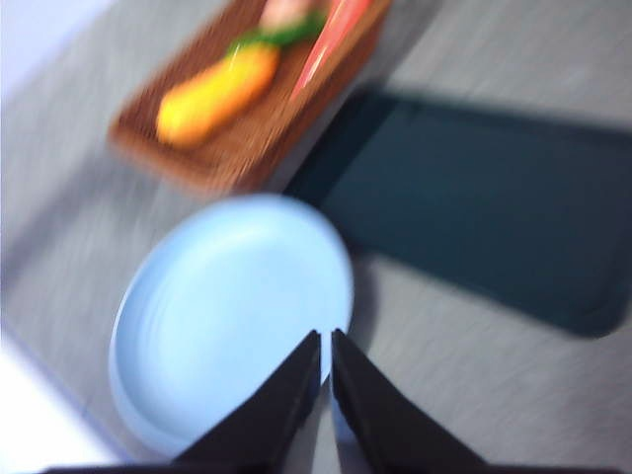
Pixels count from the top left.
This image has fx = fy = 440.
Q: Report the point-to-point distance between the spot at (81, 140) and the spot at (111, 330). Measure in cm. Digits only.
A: 29.2
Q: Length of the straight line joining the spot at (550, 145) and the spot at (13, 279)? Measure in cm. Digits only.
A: 53.3
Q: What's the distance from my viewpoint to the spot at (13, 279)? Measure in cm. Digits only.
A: 47.6
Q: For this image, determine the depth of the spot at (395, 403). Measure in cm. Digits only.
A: 8.1
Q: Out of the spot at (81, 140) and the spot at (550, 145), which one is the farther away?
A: spot at (81, 140)
